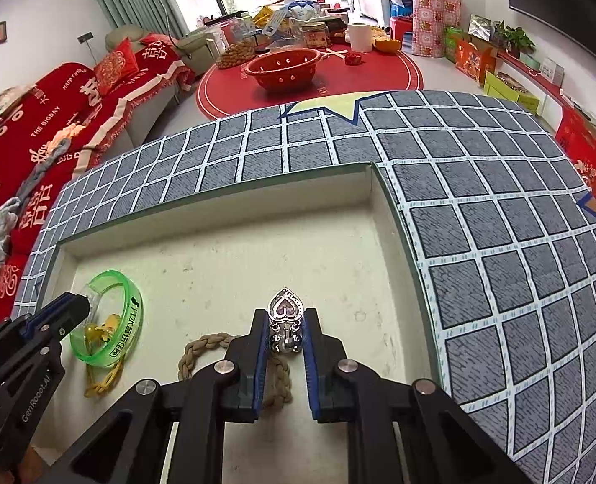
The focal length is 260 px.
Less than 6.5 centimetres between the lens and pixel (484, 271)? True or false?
False.
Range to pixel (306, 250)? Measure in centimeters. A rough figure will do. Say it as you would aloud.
Fifteen centimetres.
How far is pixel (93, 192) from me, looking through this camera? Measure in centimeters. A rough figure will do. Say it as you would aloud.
Twenty-seven centimetres.
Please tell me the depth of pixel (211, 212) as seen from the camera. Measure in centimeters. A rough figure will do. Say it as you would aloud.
Sixteen centimetres.
